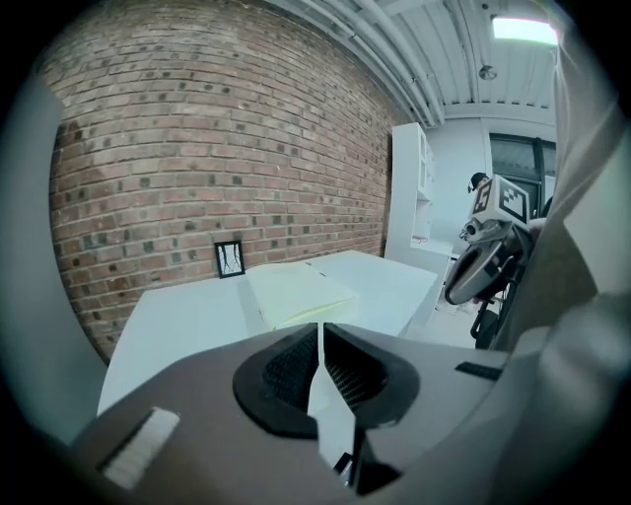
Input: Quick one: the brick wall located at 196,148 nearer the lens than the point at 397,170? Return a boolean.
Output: True
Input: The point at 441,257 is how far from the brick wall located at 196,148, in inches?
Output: 66.8 inches
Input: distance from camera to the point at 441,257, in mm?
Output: 1046 millimeters
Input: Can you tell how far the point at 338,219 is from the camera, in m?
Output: 1.004 meters
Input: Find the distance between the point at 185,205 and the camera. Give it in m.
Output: 0.445 meters
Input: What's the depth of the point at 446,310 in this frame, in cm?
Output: 139.1 centimeters
